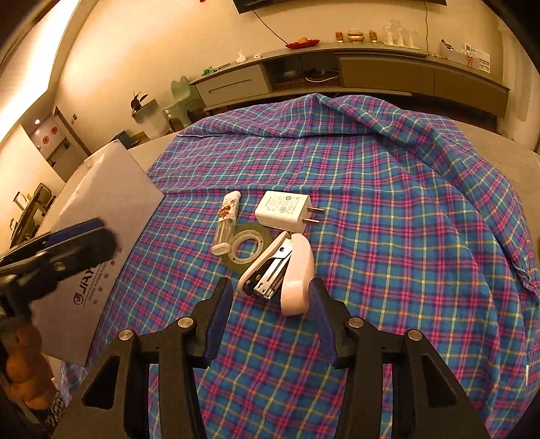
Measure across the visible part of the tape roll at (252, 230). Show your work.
Real size ~ 4.8 cm
Edges: (225, 265), (262, 225)
Size in the image = sqrt((262 - 225)**2 + (265 - 225)**2) = 54 px
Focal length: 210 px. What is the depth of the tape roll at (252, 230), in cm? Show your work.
Distance = focal length * real size / size in the image = 210 * 4.8 / 54 = 18.7 cm
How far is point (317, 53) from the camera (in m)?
0.872
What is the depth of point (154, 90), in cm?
168.7
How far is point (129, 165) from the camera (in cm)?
22.2
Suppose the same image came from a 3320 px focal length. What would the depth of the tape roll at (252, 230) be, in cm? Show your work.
Distance = focal length * real size / size in the image = 3320 * 4.8 / 54 = 295.1 cm
